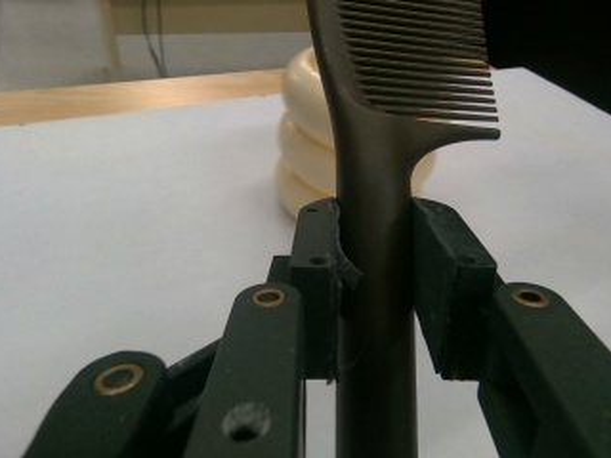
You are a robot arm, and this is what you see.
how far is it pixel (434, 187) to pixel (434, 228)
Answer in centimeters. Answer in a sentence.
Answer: I get 26.2cm.
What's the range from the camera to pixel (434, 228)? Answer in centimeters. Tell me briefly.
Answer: Looks like 8.2cm.
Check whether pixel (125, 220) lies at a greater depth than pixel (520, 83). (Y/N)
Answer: N
